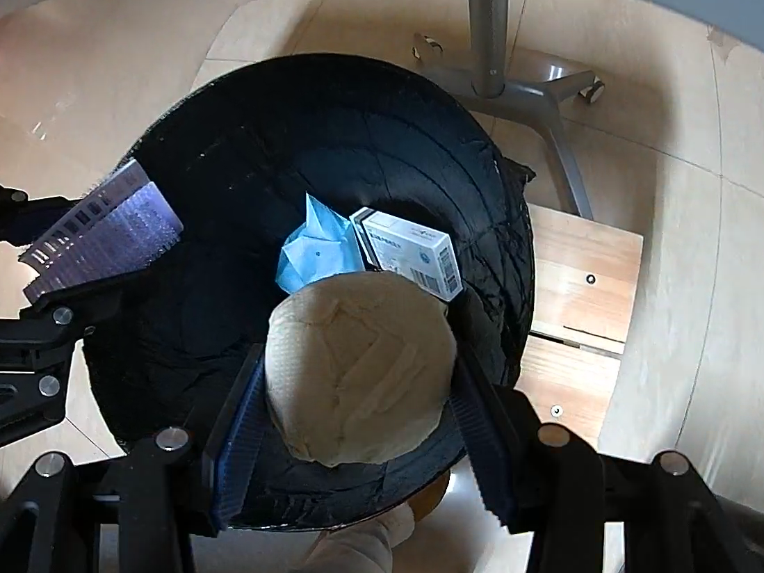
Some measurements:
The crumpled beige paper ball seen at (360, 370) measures 5 cm across.
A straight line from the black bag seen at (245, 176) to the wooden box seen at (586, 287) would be 31 cm long.
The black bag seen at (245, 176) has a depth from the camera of 28 cm.
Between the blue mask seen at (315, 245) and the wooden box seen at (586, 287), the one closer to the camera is the blue mask.
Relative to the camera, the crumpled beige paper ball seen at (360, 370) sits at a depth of 10 cm.
